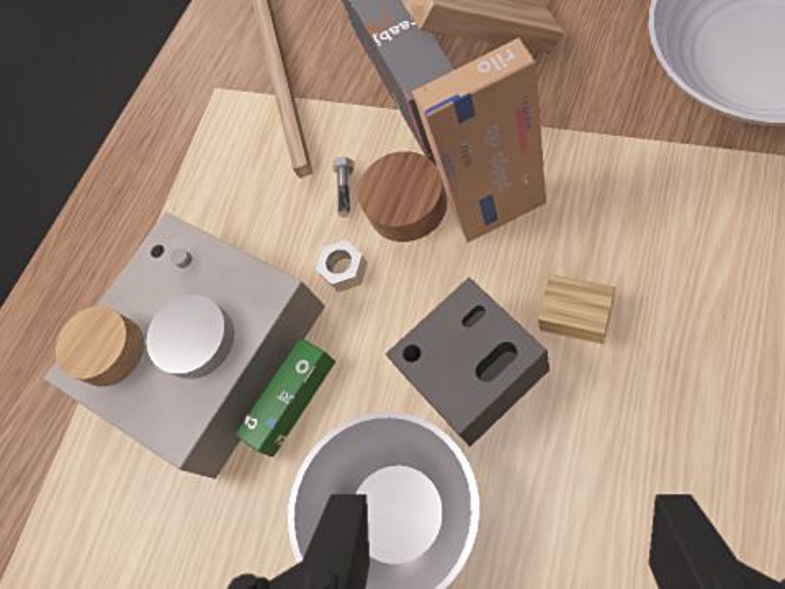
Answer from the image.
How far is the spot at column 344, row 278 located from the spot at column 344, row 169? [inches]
3.1
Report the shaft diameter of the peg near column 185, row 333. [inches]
1.8
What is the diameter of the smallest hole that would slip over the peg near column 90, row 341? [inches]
1.6
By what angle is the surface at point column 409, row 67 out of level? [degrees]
0
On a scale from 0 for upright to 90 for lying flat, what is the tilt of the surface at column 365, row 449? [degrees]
38
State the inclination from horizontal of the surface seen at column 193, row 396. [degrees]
0
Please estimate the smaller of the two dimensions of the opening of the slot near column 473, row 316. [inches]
0.3
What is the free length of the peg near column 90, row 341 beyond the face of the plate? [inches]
0.7
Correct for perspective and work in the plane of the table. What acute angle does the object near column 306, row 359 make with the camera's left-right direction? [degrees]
57
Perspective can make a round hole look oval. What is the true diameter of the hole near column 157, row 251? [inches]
0.3
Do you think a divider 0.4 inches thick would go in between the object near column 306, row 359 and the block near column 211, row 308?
Nope
